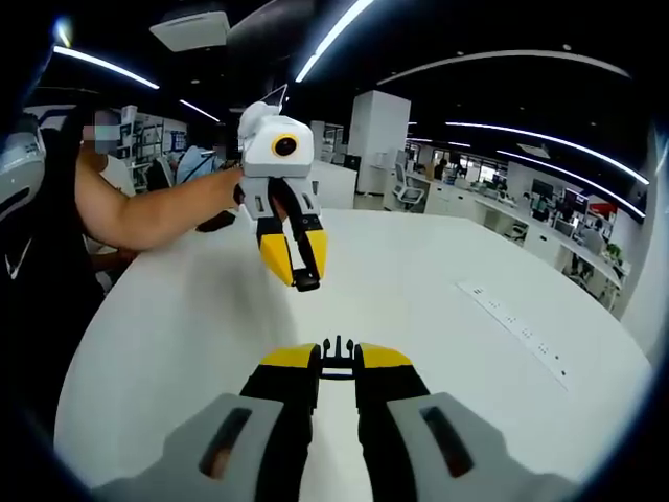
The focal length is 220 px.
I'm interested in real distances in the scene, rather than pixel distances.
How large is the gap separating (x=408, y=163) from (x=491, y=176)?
8.347 feet

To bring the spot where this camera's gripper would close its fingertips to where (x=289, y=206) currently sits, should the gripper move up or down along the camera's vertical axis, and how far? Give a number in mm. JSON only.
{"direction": "up", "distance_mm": 104}

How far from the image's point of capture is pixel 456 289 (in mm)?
337

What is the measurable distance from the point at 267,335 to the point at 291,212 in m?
0.136

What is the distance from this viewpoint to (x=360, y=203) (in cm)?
407.7

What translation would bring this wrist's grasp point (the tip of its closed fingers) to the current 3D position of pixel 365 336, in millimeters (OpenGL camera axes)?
(24, -41, -103)

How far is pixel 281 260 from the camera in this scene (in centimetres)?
18.1

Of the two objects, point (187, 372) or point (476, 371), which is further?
point (476, 371)

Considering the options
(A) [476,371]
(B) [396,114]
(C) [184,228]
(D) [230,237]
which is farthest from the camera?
(B) [396,114]

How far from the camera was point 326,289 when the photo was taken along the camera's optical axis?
30.6 centimetres

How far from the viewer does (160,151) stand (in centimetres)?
424.8

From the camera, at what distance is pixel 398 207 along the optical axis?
348.7cm

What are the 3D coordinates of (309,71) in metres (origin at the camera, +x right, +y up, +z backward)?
(-0.470, 3.542, -3.330)

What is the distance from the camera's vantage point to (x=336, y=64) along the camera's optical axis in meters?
3.080

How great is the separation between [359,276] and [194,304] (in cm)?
24.5

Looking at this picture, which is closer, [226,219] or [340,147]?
[226,219]

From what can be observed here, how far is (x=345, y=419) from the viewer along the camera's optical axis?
13.8 cm

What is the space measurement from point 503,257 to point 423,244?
10.80 inches

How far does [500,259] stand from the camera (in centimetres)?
49.1

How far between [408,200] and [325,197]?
1580 mm

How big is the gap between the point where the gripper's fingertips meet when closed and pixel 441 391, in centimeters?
12.8

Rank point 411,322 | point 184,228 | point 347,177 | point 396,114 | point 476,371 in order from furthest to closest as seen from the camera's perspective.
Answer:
1. point 396,114
2. point 347,177
3. point 184,228
4. point 411,322
5. point 476,371

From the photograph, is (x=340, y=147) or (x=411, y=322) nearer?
(x=411, y=322)

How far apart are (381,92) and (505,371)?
17.242 ft

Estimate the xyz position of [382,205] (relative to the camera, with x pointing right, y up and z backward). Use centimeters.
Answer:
(93.3, 85.0, -413.6)

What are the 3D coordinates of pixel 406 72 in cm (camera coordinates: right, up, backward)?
(126.2, 308.0, -277.5)

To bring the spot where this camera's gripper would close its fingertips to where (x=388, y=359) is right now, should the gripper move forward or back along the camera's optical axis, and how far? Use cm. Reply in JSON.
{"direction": "back", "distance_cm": 4.0}
